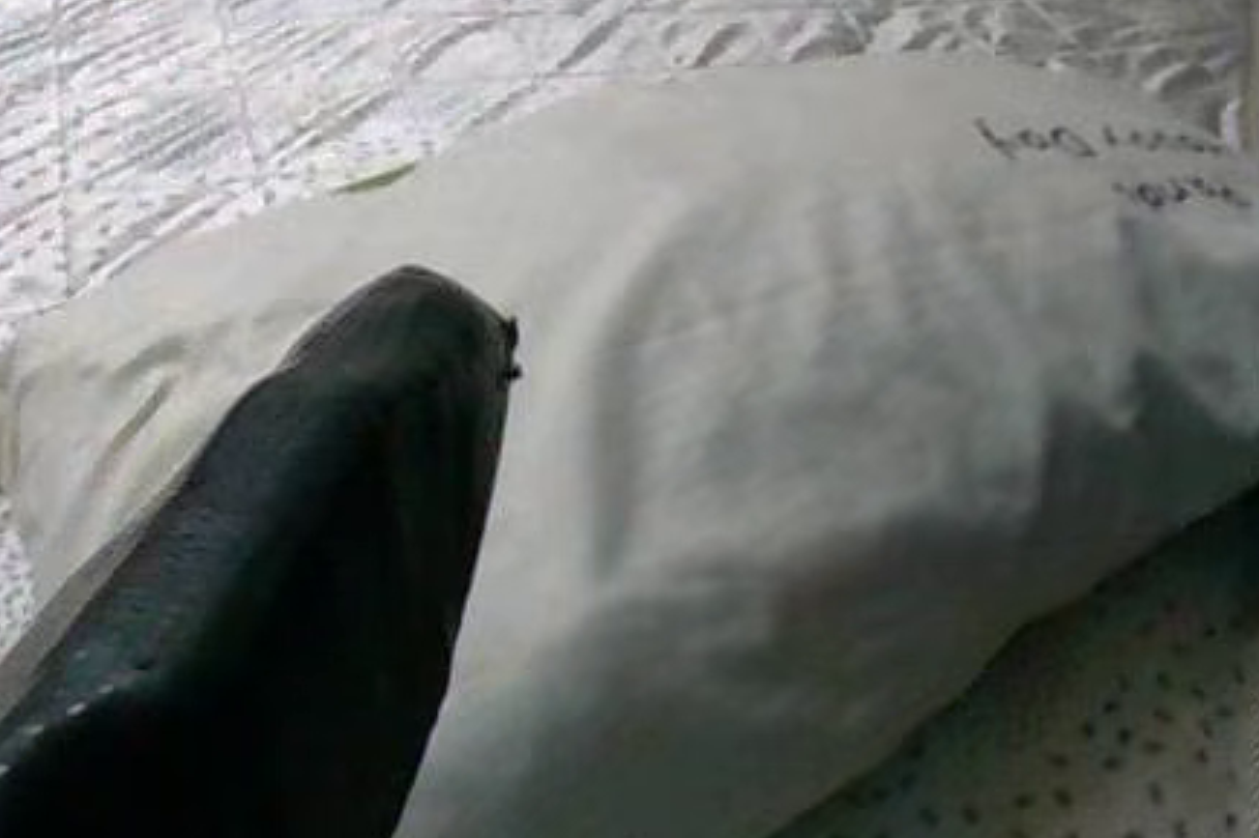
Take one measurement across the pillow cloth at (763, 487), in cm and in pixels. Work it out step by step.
Physical span: about 27.7 cm
Edges: (517, 126), (920, 718)
Span in pixels = sqrt((920 - 517)^2 + (718 - 126)^2) = 716 px
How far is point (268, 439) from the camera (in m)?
0.070
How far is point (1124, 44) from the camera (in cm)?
103.9
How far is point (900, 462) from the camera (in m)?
0.387
